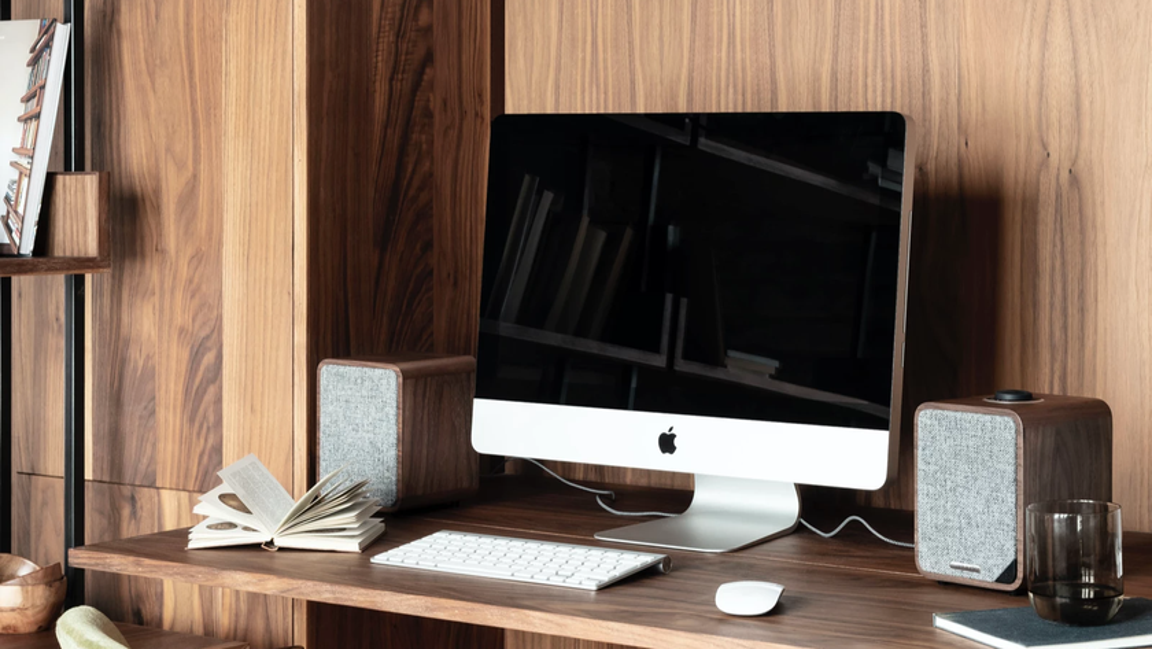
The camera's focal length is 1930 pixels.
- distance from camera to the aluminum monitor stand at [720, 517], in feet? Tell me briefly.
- Close to 6.6 feet.
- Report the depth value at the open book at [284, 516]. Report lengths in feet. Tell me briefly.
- Close to 6.2 feet.
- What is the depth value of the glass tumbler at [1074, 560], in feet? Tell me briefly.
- Depth: 5.3 feet.
